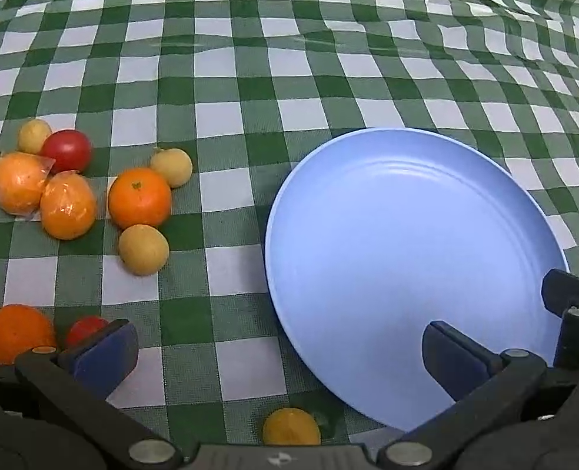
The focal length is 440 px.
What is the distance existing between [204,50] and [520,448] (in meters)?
0.351

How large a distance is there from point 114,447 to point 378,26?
418mm

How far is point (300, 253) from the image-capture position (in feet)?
0.819

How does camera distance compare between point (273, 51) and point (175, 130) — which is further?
point (273, 51)

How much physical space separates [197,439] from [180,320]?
65 millimetres

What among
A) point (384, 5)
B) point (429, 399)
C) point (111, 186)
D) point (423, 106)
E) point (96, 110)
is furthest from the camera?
point (384, 5)

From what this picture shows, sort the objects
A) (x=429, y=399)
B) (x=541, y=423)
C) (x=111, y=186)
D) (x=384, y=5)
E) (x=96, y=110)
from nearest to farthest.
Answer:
(x=541, y=423)
(x=429, y=399)
(x=111, y=186)
(x=96, y=110)
(x=384, y=5)

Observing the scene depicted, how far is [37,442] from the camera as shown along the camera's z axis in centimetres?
5.6

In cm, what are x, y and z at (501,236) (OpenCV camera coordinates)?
(14.8, 0.2, 28.0)

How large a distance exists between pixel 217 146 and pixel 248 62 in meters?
0.092

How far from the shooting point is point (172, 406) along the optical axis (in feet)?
0.662

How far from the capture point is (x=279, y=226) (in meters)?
0.242

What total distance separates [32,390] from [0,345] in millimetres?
138

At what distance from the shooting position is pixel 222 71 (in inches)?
12.83

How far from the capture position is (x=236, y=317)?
0.765ft

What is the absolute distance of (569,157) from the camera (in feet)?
1.144

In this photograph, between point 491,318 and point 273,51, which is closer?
point 491,318

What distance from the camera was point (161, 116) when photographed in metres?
0.297

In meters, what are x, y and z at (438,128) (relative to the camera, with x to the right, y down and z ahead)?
(0.120, -0.085, 0.330)

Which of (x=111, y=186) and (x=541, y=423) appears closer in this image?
(x=541, y=423)

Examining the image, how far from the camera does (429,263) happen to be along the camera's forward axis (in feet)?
0.870

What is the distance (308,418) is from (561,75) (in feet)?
1.536

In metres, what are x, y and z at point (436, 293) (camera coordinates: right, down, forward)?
(0.090, 0.036, 0.256)
